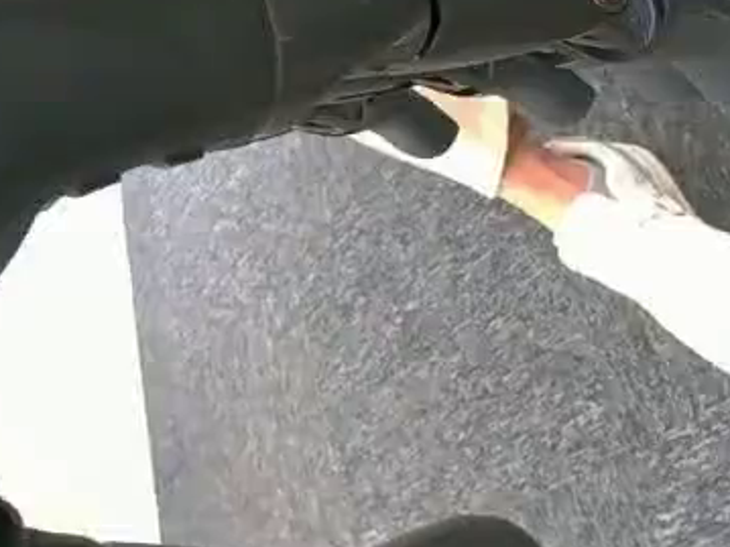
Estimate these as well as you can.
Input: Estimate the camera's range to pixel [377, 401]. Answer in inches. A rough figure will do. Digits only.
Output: 43
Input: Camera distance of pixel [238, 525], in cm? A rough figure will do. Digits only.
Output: 137
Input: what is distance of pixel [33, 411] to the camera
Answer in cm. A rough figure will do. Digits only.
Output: 167
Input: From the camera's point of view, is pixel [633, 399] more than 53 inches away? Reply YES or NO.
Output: NO.
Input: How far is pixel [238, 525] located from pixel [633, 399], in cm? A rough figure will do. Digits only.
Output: 79
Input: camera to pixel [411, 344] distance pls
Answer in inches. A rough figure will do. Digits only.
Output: 42
